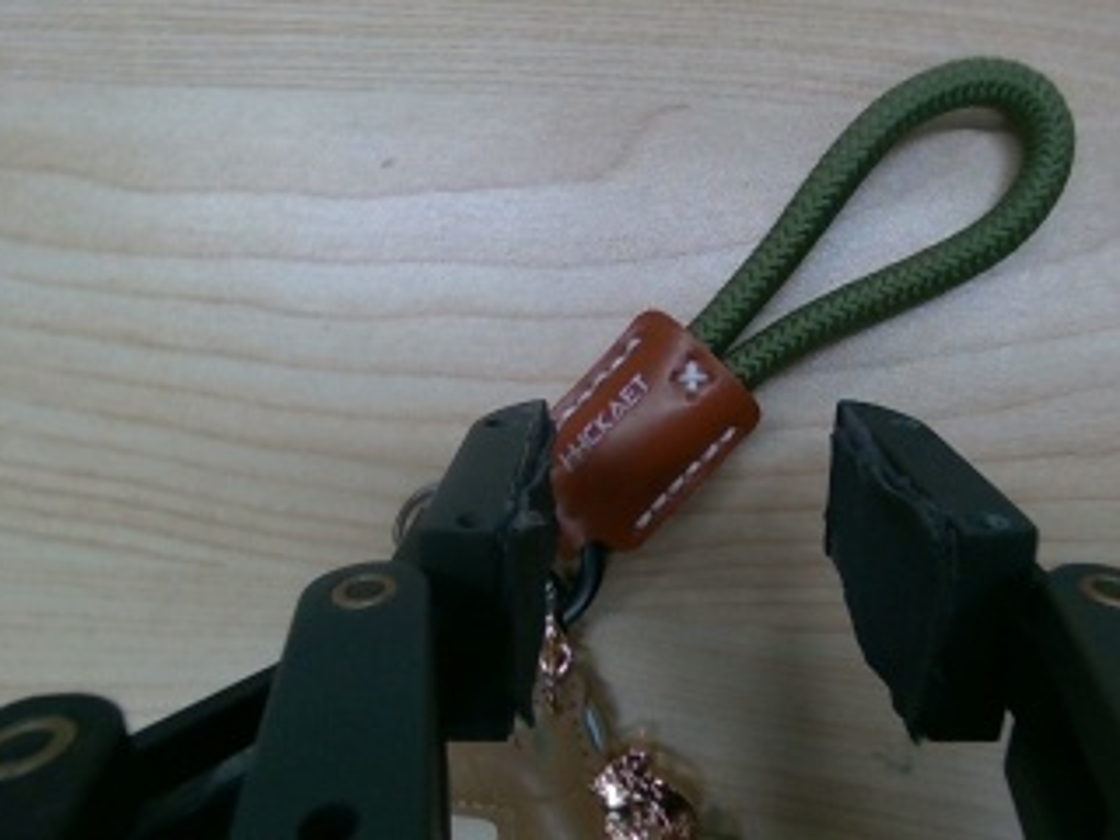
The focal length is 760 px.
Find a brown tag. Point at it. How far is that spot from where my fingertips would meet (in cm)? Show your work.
Where the fingertips would meet: pixel (692, 463), depth ≈ 11.2 cm
Brown tag: pixel (656, 414), depth ≈ 11.4 cm
Forward = object depth - fingertip depth = 11.4 - 11.2 = 0.2 cm
Right of the fingertips ≈ -0.5 cm
Down from the fingertips ≈ -0.7 cm
Total distance = sqrt(forward^2 + right^2 + down^2) = sqrt(0.2^2 + (-0.5)^2 + (-0.7)^2) = 0.9 cm
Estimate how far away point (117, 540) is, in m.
0.137
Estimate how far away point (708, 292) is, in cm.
12.6
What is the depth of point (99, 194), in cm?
13.9
